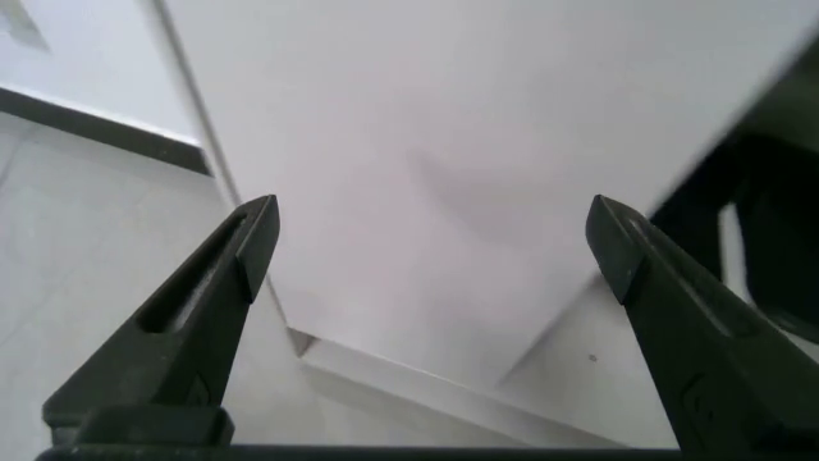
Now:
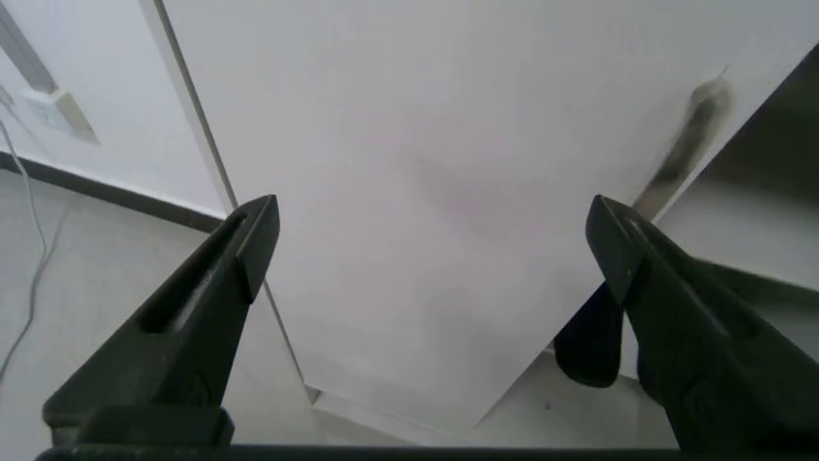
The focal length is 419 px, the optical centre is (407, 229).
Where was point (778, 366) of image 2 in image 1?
on the gripper
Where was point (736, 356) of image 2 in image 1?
on the gripper
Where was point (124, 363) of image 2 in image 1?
on the gripper
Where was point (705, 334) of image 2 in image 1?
on the gripper
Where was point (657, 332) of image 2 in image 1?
on the gripper
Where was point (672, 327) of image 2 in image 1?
on the gripper
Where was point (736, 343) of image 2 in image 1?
on the gripper
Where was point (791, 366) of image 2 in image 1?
on the gripper
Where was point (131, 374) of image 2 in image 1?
on the gripper
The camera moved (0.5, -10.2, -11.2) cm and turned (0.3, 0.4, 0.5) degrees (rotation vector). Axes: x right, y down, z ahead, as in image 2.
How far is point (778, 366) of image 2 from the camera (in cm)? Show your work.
In image 1: it moves with the camera, so can't triangulate
Depth ≈ 6.9 cm
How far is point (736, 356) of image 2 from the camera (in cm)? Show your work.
In image 1: it moves with the camera, so can't triangulate
Depth ≈ 7.1 cm
